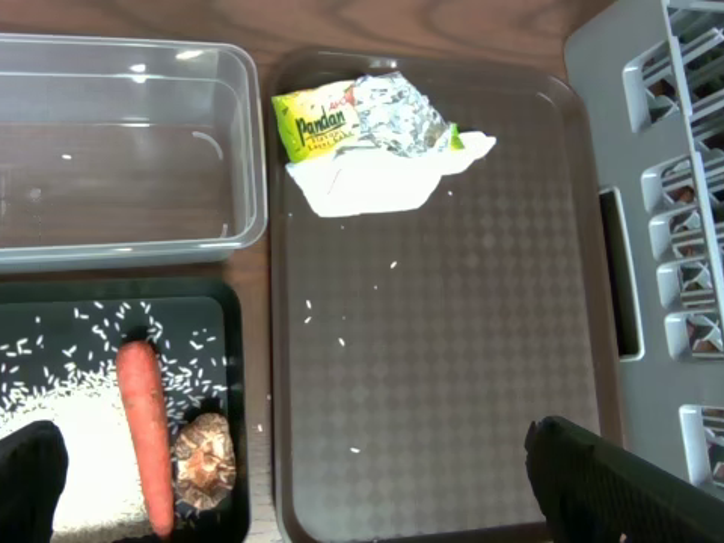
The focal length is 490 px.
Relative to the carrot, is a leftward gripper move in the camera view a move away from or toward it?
toward
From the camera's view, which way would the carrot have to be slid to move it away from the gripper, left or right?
left
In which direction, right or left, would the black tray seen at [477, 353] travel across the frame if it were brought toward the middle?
left
